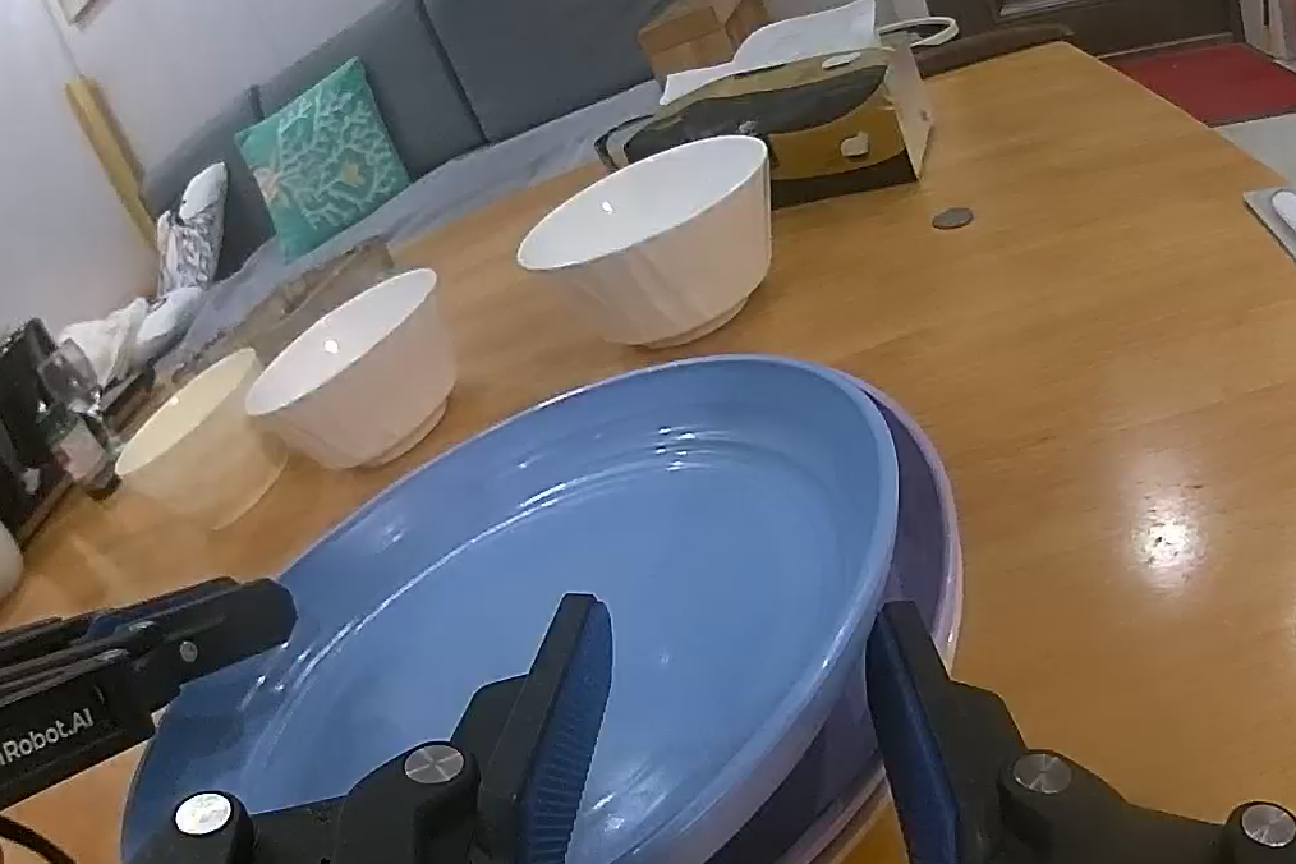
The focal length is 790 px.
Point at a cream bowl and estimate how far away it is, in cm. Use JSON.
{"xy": [663, 246], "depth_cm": 28.9}
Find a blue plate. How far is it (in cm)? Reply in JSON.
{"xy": [720, 500], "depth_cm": 19.8}
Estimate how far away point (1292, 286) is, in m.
0.223
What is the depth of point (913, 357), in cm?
27.4
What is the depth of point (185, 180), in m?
1.871
